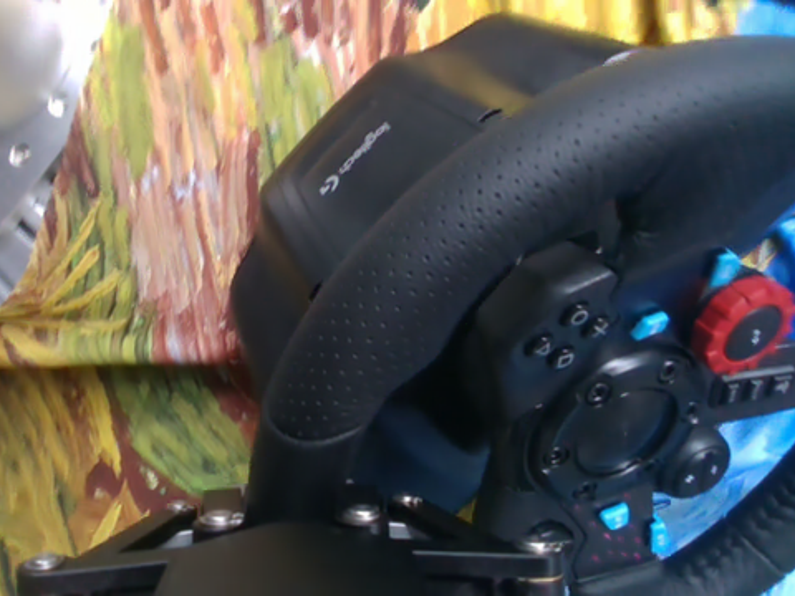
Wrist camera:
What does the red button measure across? 1.3 in
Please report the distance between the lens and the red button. 9.3 in
